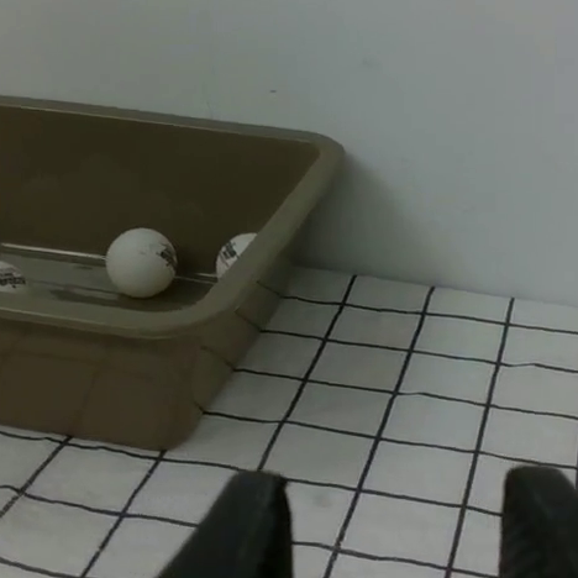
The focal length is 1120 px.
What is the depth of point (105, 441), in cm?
52.7
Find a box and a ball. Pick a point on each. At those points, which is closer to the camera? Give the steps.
Box: pixel (71, 361), depth ≈ 49.4 cm
Ball: pixel (142, 256), depth ≈ 62.3 cm
Compare the depths: 49.4 < 62.3
Closer to the camera: box
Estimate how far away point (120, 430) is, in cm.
51.9
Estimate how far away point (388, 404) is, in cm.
56.0
